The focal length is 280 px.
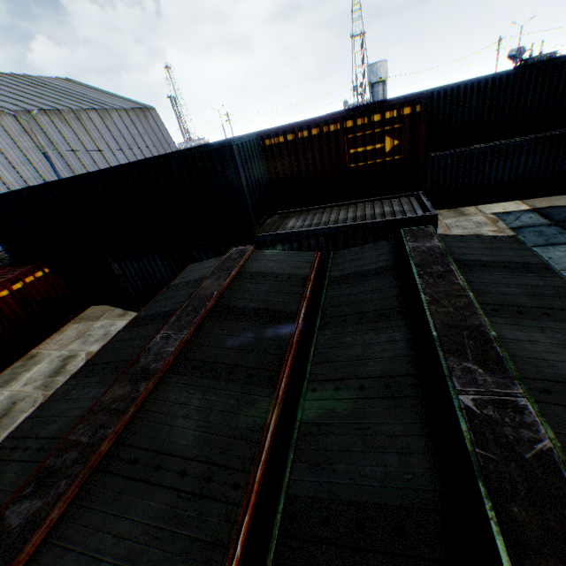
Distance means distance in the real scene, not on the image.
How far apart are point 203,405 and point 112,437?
0.86 m

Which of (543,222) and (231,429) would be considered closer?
(231,429)

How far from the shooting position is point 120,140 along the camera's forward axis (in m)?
31.5

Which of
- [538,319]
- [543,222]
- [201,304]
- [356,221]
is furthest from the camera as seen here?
[543,222]

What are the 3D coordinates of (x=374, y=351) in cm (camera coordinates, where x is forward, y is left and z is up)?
(322, -104, -78)

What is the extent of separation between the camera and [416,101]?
28.8 feet

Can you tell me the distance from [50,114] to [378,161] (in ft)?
100.0

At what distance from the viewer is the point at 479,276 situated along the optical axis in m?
3.95

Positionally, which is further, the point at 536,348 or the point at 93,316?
the point at 93,316

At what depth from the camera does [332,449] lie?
2441 mm

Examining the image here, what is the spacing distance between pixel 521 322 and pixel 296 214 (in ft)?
29.1

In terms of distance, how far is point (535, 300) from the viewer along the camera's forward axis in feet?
11.2

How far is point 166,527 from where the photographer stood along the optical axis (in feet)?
7.14

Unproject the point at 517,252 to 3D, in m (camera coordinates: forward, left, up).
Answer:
(4.47, -3.71, 0.48)

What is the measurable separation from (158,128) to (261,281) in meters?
41.6

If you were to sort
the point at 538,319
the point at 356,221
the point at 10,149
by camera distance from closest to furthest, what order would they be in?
1. the point at 538,319
2. the point at 356,221
3. the point at 10,149

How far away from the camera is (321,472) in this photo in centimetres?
231

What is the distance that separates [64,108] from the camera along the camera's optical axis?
2678 cm

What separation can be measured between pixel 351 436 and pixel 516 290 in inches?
115

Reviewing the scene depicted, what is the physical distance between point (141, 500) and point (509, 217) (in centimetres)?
1703

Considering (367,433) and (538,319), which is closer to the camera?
(367,433)

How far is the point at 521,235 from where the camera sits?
11.8 m

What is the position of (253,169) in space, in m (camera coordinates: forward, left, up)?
(9.59, 1.00, 3.85)
